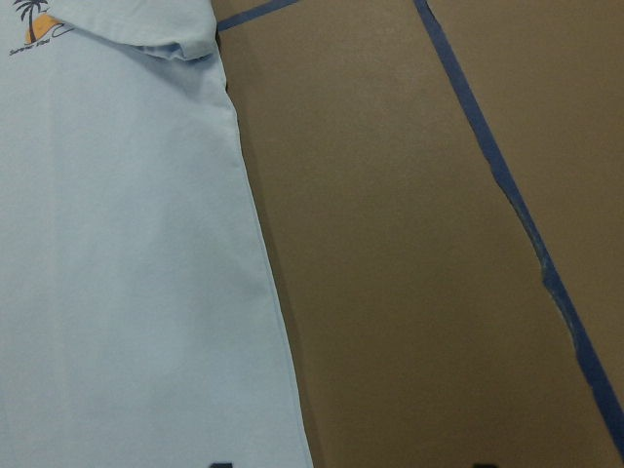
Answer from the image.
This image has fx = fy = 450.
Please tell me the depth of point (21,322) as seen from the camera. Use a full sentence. The distance from the camera to point (21,322) is 11.8 in.
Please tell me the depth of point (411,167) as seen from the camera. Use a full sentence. The distance from the camera to point (411,167) is 11.1 in.
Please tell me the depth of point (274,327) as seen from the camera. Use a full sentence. The distance from the camera to point (274,327) is 10.5 in.
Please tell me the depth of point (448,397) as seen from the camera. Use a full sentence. The distance from the camera to point (448,397) is 9.4 in.
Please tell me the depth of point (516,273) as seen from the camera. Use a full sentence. The distance from the camera to point (516,273) is 9.9 in.
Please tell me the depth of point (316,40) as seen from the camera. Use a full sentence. The distance from the camera to point (316,40) is 12.9 in.
